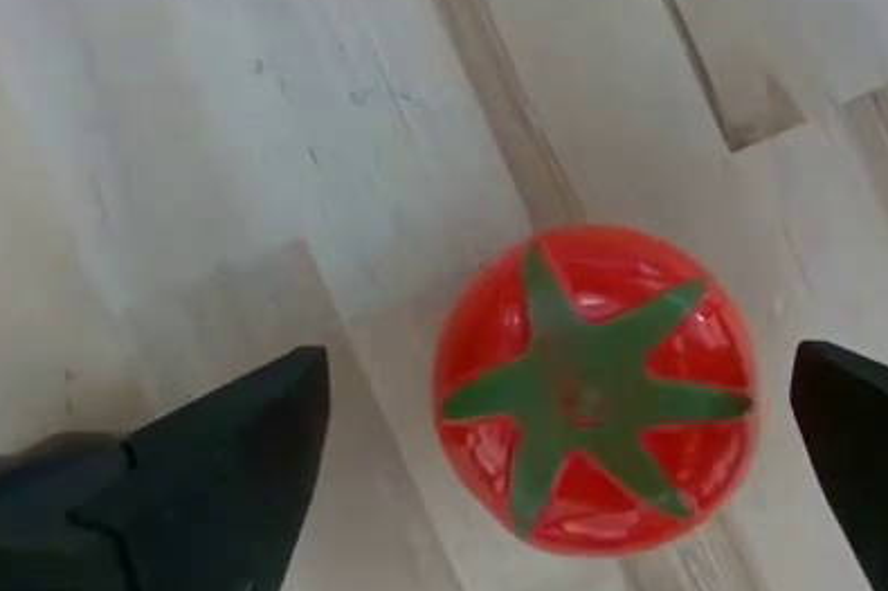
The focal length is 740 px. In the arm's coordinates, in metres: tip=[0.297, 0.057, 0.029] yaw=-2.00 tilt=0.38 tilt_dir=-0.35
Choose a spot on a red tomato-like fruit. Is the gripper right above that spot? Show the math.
Red tomato-like fruit: at (594, 387)
Going straight down, the gripper lands at: (583, 384)
Error right in the image ≈ 0.001 m
Error up in the image ≈ 0.000 m
Image right, in the arm's axes = (cos(yaw), sin(yaw)) = (cos(-2.00), sin(-2.00)) = (-0.416, -0.909)
Image up, in the arm's axes = (-sin(yaw), cos(yaw)) = (0.909, -0.416)
Move = error right · image right + error up · image up = 0.001 · (-0.416, -0.909) + 0.000 · (0.909, -0.416) = (0.000, -0.001) m
Target = tip + move = (0.297, 0.057) + (0.000, -0.001) = (0.297, 0.056) m
Distance to move = √(0.000² + (-0.001)²) = 0.001 m
Lined up (within 0.02 m)? 0.001 < 0.02, so yes
